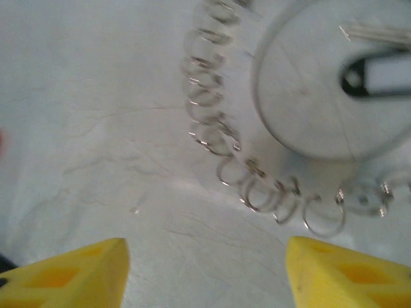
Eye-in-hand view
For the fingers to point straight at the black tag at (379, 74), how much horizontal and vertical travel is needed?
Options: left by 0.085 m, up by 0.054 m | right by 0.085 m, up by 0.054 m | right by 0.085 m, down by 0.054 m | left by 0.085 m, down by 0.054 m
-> right by 0.085 m, up by 0.054 m
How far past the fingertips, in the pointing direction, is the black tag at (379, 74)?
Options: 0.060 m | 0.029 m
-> 0.060 m
